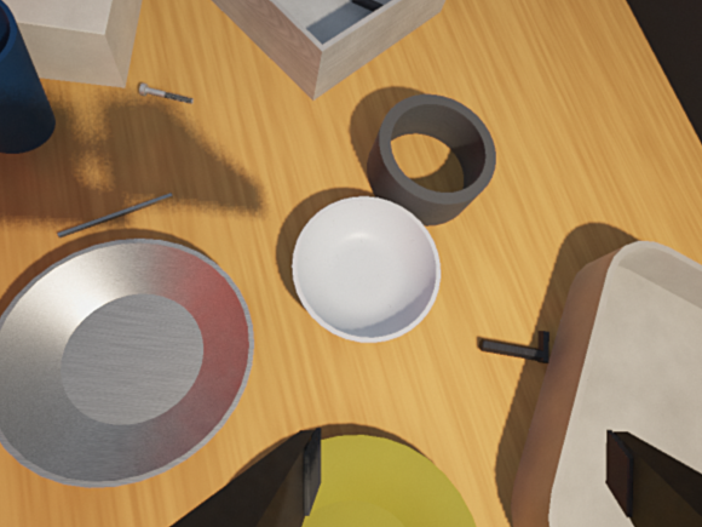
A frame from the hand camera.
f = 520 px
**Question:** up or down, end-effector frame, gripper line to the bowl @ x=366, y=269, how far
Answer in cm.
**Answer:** Up 1.0 centimetres.

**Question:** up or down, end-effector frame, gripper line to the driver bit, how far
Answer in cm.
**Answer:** Up 5.1 centimetres.

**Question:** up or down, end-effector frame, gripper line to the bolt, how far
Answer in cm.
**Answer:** Up 14.0 centimetres.

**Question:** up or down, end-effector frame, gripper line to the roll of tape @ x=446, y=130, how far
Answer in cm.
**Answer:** Up 12.0 centimetres.

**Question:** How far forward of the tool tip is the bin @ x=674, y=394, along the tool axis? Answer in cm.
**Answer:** 29.1 centimetres.

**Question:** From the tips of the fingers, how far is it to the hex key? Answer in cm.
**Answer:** 27.3 centimetres.

